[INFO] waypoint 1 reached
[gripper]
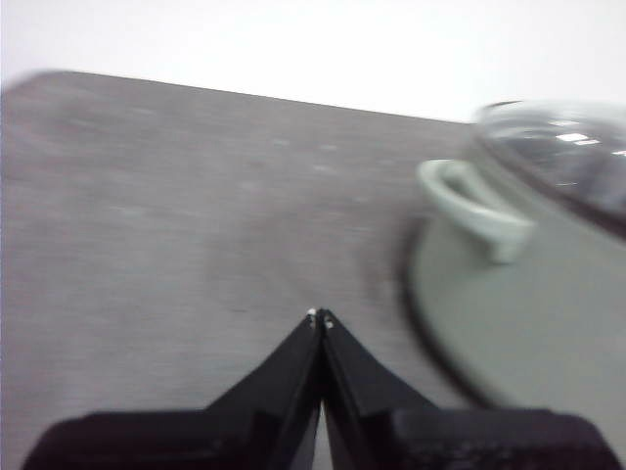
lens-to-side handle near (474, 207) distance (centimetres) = 21.3
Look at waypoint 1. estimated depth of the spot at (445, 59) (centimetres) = 72.4
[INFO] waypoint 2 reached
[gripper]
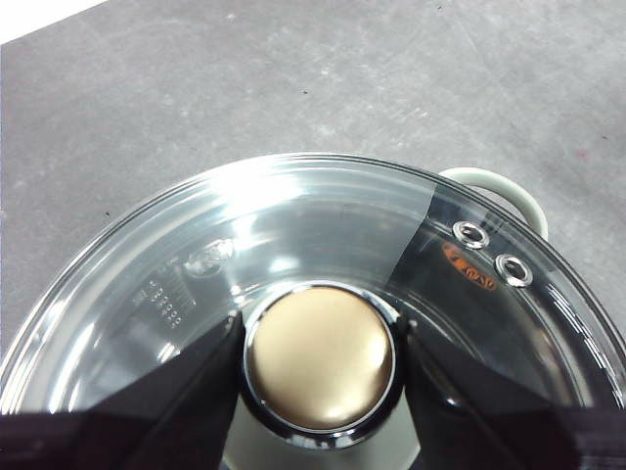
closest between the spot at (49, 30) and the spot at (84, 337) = spot at (84, 337)
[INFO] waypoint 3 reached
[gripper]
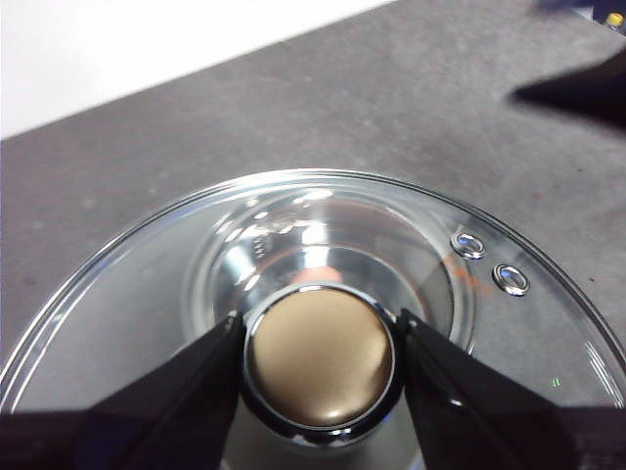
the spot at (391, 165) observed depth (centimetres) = 64.4
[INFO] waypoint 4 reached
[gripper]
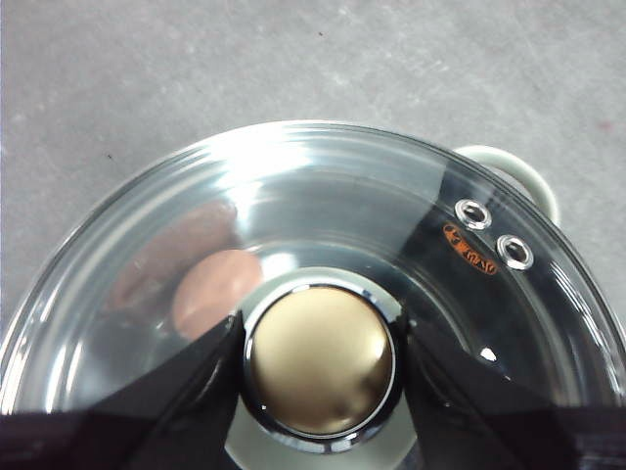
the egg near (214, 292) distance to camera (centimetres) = 23.3
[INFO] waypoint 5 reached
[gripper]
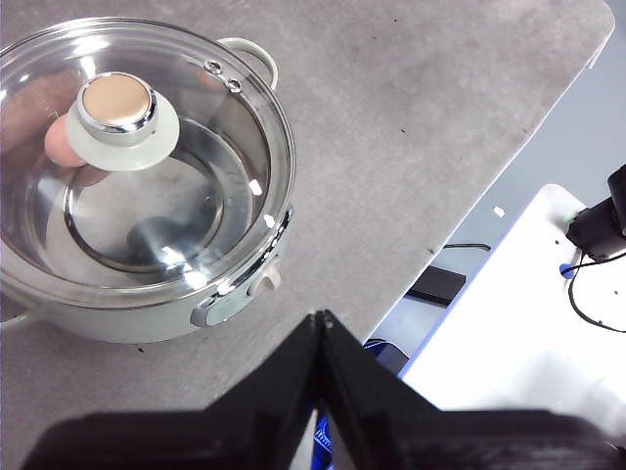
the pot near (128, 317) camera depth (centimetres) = 29.7
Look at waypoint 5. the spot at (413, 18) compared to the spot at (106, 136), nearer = spot at (106, 136)
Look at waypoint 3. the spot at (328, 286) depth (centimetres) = 11.9
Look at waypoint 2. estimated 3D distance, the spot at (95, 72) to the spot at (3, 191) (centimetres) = 16.3
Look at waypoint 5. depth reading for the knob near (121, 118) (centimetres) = 27.2
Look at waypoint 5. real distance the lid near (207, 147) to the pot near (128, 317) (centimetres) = 19.5
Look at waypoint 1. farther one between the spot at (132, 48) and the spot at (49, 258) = spot at (132, 48)
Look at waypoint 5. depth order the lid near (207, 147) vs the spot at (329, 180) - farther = spot at (329, 180)
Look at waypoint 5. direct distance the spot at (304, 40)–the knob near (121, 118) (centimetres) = 37.8
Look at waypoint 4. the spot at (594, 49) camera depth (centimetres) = 44.3
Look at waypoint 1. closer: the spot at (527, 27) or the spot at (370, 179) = spot at (370, 179)
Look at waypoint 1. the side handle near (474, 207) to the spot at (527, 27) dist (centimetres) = 64.4
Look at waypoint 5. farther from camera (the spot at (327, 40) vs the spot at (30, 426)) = spot at (327, 40)
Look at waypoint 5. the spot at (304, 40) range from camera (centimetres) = 58.6
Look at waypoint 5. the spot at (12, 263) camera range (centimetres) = 28.4
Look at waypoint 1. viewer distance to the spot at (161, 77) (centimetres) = 68.3
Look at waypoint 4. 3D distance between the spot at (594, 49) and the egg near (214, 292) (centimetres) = 44.5
